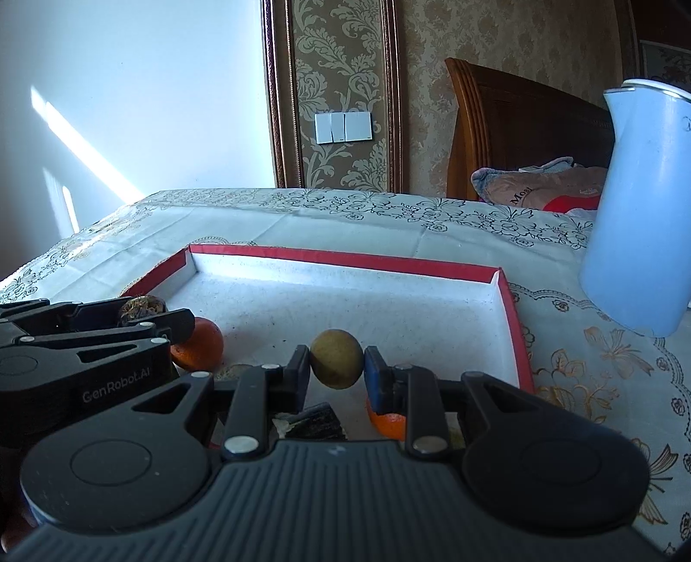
the spot at pixel (x=440, y=227) observed depth	417 millimeters
the spot at pixel (x=453, y=77) observed depth	929 millimeters
the spot at pixel (x=537, y=253) observed depth	341 millimeters
the spot at pixel (x=560, y=456) observed depth	44 millimeters
